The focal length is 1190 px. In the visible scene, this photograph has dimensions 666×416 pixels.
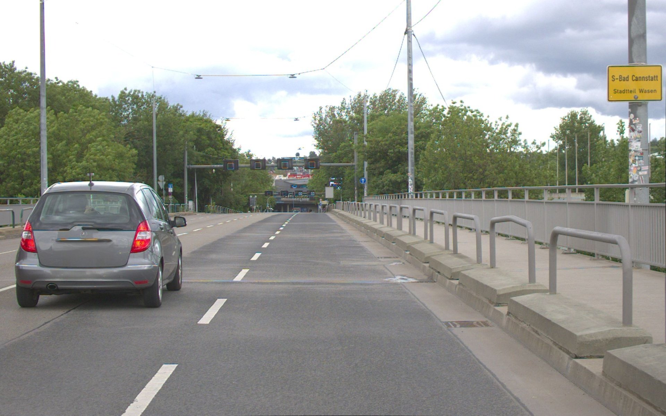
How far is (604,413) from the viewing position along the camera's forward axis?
7.91 m

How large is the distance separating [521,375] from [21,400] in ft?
12.8

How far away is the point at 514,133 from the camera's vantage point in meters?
65.2

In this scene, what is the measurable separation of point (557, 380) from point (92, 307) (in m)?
7.03

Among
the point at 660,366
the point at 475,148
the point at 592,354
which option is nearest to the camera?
the point at 660,366

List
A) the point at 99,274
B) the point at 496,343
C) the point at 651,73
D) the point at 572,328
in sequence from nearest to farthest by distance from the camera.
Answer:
the point at 572,328
the point at 496,343
the point at 99,274
the point at 651,73

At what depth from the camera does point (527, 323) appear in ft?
39.0

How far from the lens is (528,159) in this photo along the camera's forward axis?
6288 centimetres

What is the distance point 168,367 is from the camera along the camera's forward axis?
9761 millimetres

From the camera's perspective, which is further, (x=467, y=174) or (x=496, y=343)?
(x=467, y=174)

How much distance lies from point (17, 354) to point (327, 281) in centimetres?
873

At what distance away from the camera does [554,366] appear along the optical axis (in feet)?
32.6

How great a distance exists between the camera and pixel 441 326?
1277 centimetres

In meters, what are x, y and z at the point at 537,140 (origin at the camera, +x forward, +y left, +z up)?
(65.13, -11.35, 3.43)

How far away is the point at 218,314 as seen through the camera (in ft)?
45.0

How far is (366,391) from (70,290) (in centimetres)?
572

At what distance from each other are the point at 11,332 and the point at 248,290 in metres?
5.52

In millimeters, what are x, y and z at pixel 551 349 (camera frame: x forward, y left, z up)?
(10461, -1944, -1275)

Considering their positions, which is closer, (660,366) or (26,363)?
(660,366)

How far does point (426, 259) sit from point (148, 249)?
1028 cm

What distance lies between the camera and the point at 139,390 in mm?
8740

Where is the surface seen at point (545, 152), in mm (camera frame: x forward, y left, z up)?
(63939, -11532, 2761)

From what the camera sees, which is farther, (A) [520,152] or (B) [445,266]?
(A) [520,152]
